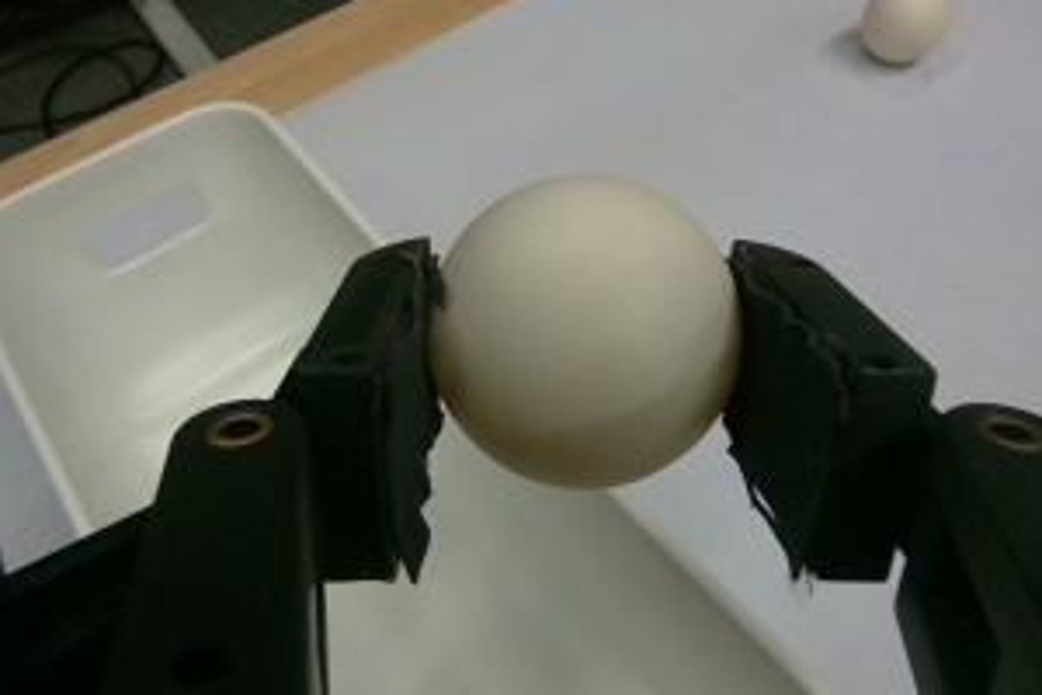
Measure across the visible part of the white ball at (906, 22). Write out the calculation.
True span ≈ 3.9 cm
Edge pixels: (863, 22), (949, 22)
Span in pixels = 949 - 863 = 86 px
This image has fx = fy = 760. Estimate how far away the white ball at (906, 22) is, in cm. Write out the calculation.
Depth = focal length · true span / span in pixels = 760 · 3.9 / 86 = 34.5 cm
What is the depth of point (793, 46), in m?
0.400
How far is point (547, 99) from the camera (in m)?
0.385
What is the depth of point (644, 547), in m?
0.164
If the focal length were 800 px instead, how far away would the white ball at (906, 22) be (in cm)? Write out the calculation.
Depth = focal length · true span / span in pixels = 800 · 3.9 / 86 = 36.3 cm
